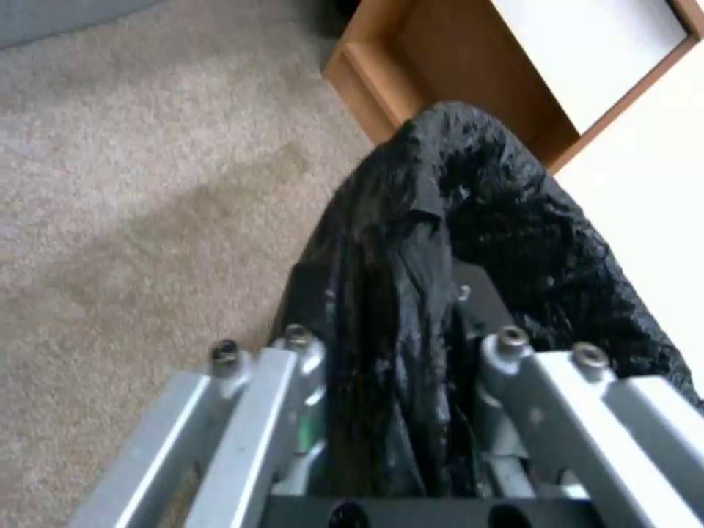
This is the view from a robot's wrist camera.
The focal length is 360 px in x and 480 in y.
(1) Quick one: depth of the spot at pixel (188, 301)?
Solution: It's 34.3 centimetres away.
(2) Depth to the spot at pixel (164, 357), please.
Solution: Looks like 30.8 centimetres.
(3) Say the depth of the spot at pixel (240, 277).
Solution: The spot at pixel (240, 277) sits about 39.3 centimetres away.
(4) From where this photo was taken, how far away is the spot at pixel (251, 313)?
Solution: Depth: 38.3 centimetres.
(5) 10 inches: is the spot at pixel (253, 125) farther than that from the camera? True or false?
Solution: True
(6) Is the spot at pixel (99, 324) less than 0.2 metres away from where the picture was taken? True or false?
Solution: False
